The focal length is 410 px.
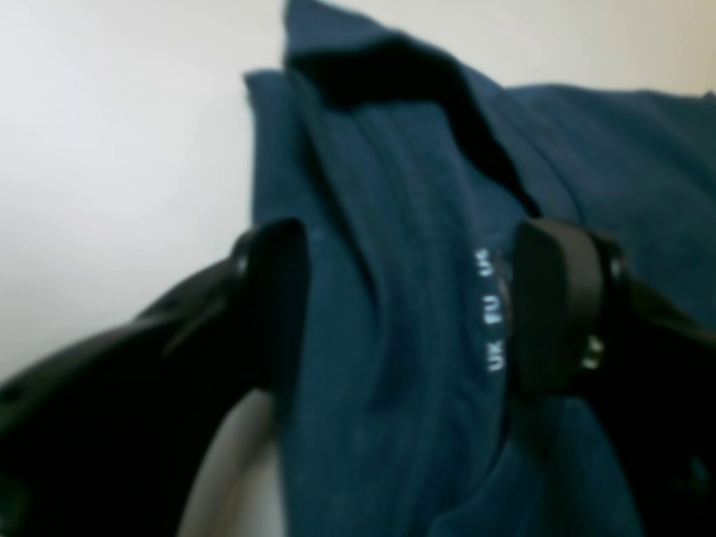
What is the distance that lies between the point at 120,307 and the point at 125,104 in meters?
0.059

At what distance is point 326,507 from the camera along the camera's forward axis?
10.3 cm

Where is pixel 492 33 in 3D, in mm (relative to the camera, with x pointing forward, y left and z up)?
(186, -63, 110)

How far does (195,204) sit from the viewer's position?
0.422 feet

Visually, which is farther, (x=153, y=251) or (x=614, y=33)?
(x=614, y=33)

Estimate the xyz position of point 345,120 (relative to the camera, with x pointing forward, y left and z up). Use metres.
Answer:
(0.133, 0.003, 0.047)

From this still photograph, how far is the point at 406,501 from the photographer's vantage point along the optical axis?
0.103 metres

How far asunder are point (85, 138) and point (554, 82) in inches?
7.39

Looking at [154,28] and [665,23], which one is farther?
[665,23]

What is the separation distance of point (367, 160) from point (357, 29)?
0.164 feet

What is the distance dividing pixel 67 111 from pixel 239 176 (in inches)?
1.82

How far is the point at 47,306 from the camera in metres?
0.113

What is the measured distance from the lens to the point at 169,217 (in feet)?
0.412

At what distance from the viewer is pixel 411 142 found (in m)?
0.135

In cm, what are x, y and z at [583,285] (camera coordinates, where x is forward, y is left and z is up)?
(7.1, -4.1, -0.3)

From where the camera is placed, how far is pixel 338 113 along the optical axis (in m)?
0.133

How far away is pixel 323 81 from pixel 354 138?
0.070 ft

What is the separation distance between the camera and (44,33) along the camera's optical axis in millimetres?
127

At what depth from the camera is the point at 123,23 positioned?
0.134m

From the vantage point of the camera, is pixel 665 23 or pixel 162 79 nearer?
pixel 162 79
